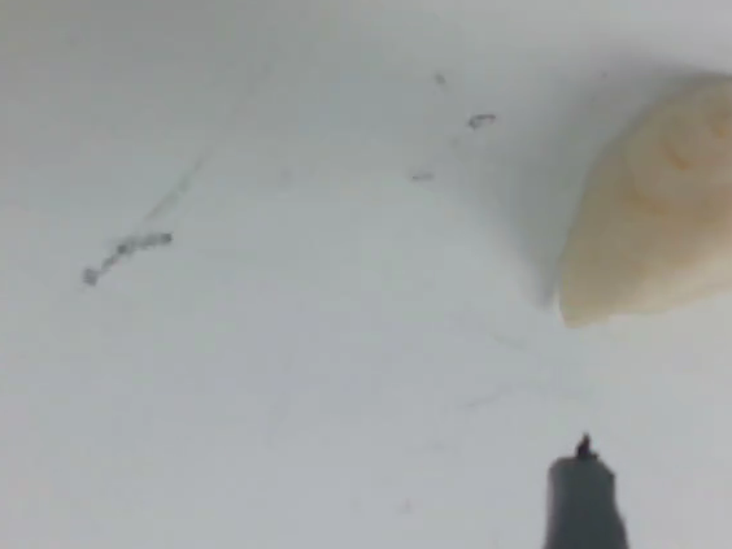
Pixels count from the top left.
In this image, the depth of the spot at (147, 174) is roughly 0.197 metres.
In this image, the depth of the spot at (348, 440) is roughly 0.206 metres.
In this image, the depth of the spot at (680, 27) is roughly 0.189 metres.
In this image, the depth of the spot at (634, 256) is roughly 0.181 metres.
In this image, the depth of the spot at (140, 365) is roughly 0.204 metres.
